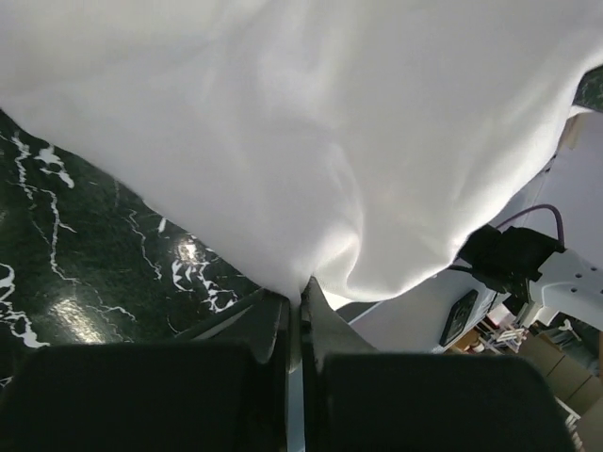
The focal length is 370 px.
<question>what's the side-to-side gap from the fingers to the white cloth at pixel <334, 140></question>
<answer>0.6 in to the right.</answer>
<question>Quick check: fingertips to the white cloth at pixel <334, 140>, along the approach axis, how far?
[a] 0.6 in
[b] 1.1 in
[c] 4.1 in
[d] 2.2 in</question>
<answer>[d]</answer>
